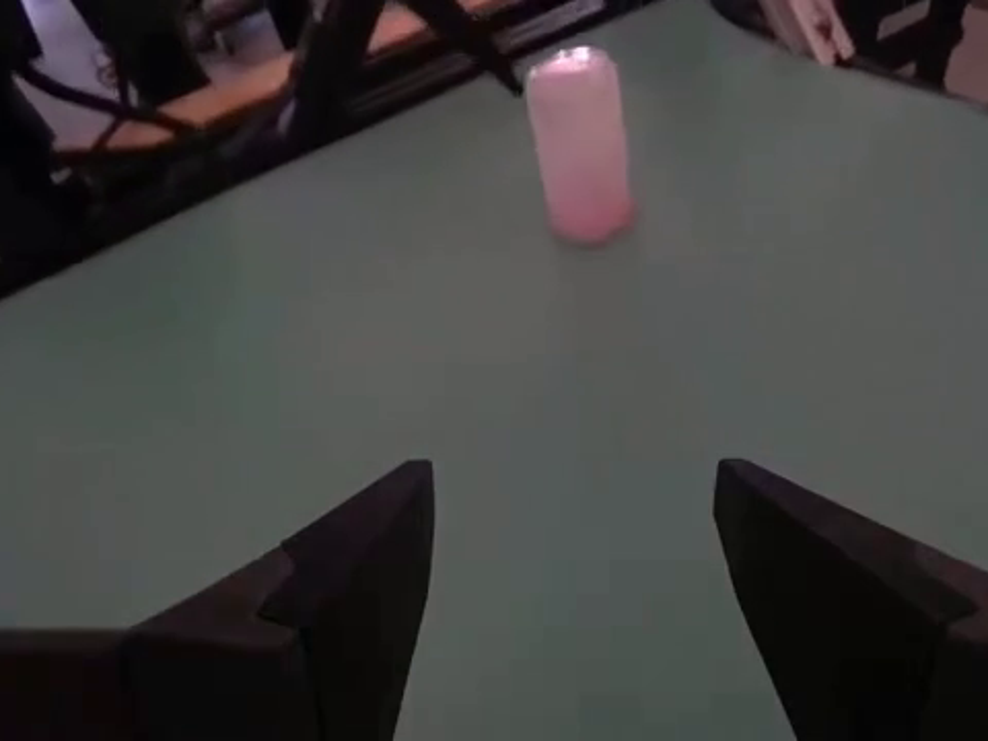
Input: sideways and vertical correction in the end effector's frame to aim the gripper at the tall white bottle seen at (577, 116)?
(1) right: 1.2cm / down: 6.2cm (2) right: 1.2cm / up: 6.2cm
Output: 2
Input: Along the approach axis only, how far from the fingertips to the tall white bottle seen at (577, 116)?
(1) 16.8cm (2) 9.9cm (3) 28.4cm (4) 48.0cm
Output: 1
